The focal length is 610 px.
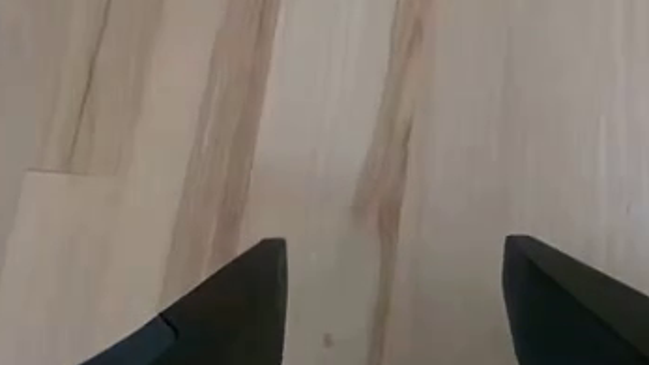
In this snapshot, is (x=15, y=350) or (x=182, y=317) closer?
(x=182, y=317)

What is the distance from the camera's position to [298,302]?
166 mm

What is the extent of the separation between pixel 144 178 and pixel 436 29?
102mm

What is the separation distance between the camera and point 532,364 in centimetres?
9.3

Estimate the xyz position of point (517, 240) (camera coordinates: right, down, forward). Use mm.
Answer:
(33, 10, 104)

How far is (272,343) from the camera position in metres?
0.094

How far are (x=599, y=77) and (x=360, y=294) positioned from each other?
0.081 metres

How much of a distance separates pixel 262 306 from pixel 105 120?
0.144 metres

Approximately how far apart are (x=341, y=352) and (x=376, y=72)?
7.7cm

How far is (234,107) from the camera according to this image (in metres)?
0.187

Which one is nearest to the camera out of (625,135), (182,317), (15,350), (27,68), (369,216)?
(182,317)

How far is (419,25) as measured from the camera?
0.548 feet

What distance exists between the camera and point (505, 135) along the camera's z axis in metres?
0.152

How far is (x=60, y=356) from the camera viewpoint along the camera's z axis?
195 millimetres

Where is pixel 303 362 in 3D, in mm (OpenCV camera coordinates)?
(-5, 47, 162)

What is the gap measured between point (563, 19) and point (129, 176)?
0.138m

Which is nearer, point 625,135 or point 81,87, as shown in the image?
point 625,135

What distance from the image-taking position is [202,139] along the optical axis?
0.620 ft

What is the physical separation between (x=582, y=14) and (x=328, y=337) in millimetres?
106

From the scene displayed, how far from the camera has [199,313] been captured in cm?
7.6

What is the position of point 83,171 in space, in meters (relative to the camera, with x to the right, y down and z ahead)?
(-0.082, -0.004, 0.207)

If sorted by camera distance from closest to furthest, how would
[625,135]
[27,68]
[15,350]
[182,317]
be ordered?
[182,317] → [625,135] → [15,350] → [27,68]

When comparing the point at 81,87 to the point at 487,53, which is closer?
the point at 487,53
